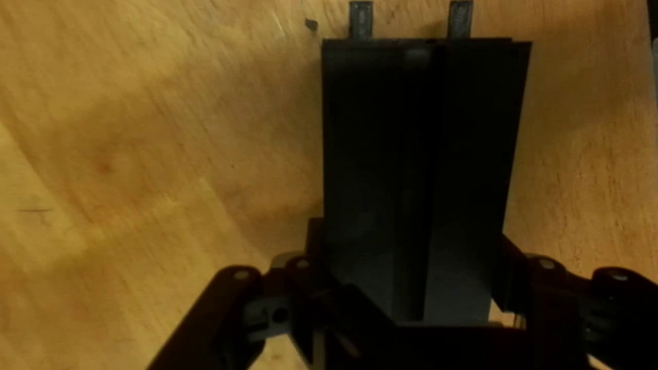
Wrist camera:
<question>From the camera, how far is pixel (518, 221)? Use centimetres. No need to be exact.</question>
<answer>~20 cm</answer>
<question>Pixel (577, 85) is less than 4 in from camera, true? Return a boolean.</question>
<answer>False</answer>
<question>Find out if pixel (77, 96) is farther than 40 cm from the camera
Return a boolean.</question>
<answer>False</answer>
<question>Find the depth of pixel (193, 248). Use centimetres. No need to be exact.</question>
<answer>~20 cm</answer>
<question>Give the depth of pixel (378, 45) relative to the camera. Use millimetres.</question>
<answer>~122 mm</answer>
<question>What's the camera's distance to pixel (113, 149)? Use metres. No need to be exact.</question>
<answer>~0.19 m</answer>
